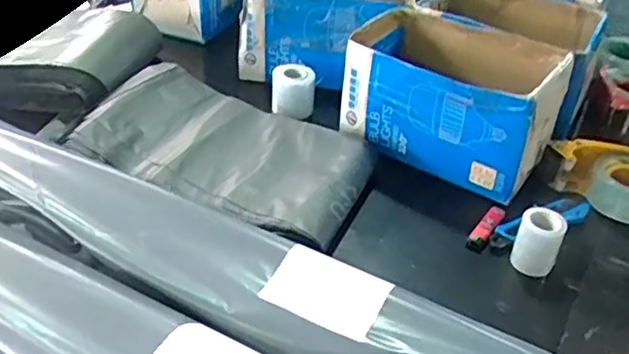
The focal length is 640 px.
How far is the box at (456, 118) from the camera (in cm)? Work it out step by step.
Endpoints: (344, 60), (552, 134)
Actual size: about 31.8 cm
Size in pixels = sqrt((552 - 344)^2 + (134 - 60)^2) = 221 px
Distance = focal length * actual size / size in pixels = 640 * 31.8 / 221 = 92.1 cm
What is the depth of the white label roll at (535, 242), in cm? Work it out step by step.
Endpoints: (548, 208), (526, 275)
Actual size: about 8.3 cm
Size in pixels = sqrt((548 - 526)^2 + (275 - 208)^2) = 71 px
Distance = focal length * actual size / size in pixels = 640 * 8.3 / 71 = 74.8 cm
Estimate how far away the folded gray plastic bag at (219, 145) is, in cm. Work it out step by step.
Endpoints: (103, 100), (355, 204)
Actual size: about 37.4 cm
Size in pixels = sqrt((355 - 103)^2 + (204 - 100)^2) = 273 px
Distance = focal length * actual size / size in pixels = 640 * 37.4 / 273 = 87.7 cm
